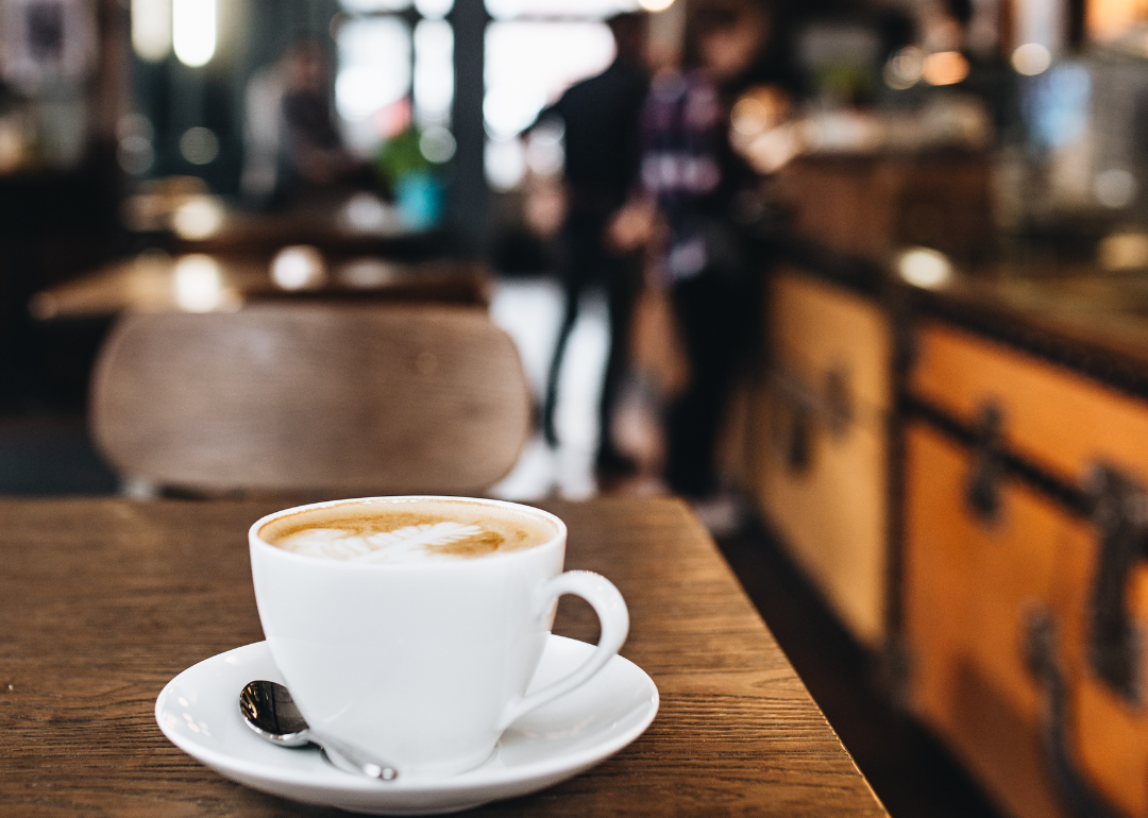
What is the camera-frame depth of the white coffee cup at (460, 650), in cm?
42.9
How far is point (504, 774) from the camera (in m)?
0.45
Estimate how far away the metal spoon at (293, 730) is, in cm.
45.7
